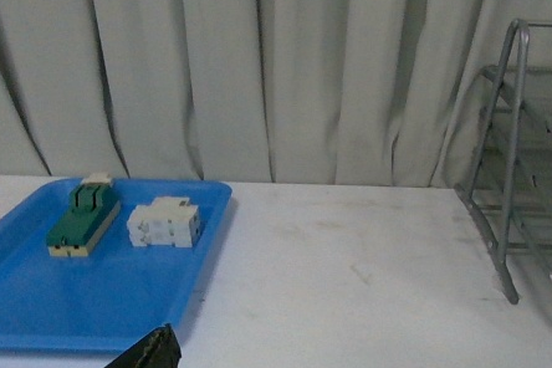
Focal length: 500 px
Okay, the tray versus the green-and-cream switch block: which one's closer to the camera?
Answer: the tray
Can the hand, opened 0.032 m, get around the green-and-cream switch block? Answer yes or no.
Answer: no
